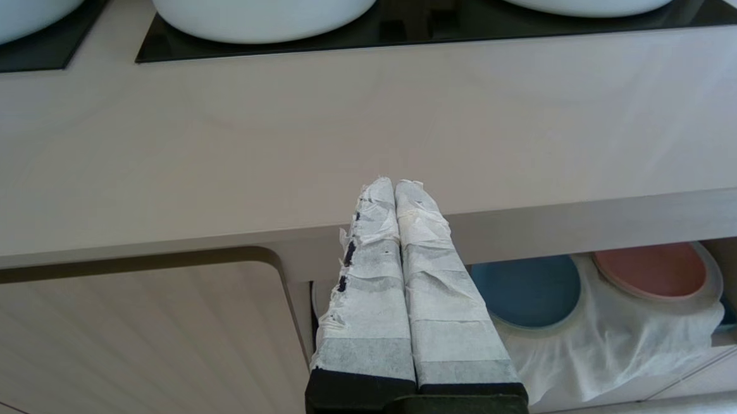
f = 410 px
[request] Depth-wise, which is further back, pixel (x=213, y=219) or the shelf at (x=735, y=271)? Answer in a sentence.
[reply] In this photo, of pixel (x=213, y=219) and the shelf at (x=735, y=271), the more distant one is the shelf at (x=735, y=271).
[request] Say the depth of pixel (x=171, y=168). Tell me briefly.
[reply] The distance from the camera to pixel (x=171, y=168) is 15.2 inches.
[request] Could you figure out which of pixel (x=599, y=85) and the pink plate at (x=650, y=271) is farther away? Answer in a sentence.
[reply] As for pixel (x=599, y=85) and the pink plate at (x=650, y=271), the farther away is the pink plate at (x=650, y=271).
